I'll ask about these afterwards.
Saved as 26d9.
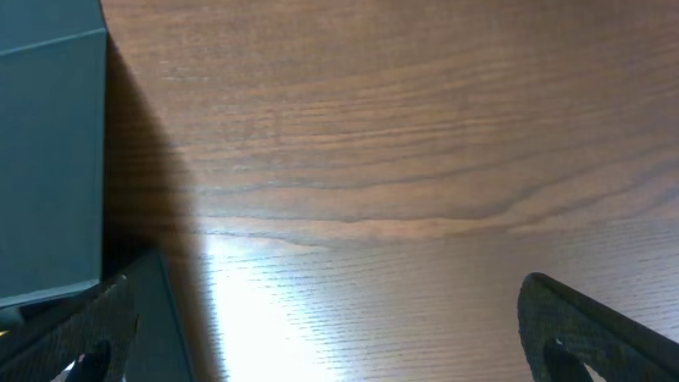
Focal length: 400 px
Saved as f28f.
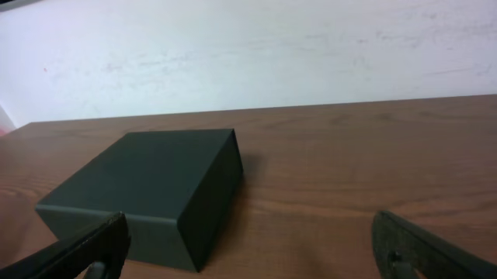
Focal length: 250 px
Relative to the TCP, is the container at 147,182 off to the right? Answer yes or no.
no
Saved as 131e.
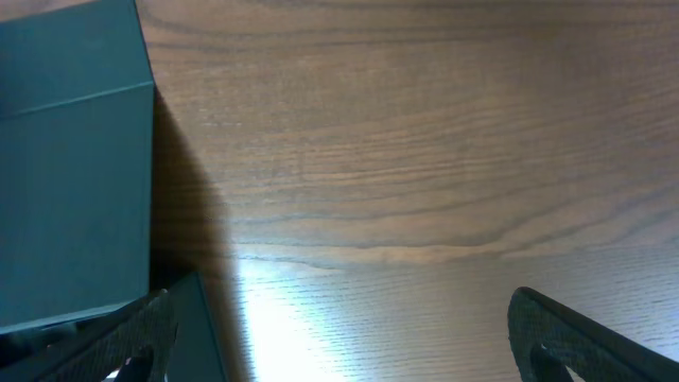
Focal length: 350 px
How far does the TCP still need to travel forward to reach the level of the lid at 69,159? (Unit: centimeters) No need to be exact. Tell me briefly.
The gripper's remaining advance to be level with the lid at 69,159 is 19 cm.
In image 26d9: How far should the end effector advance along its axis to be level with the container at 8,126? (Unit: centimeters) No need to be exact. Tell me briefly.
Along the tool axis, the container at 8,126 sits beyond the tool tip by 18 cm.
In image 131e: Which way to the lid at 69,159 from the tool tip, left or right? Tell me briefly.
With the gripper as reference, the lid at 69,159 sits to the left.
